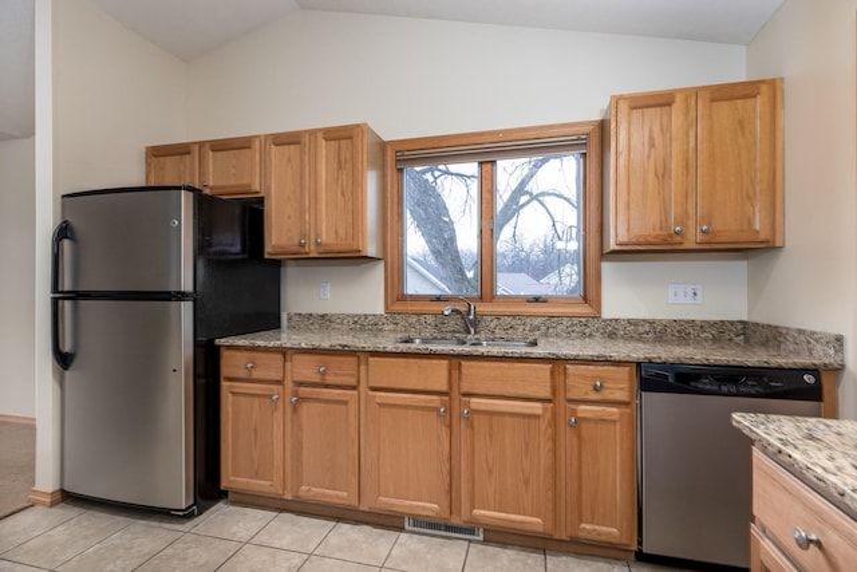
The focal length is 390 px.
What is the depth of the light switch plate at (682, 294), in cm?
216.6
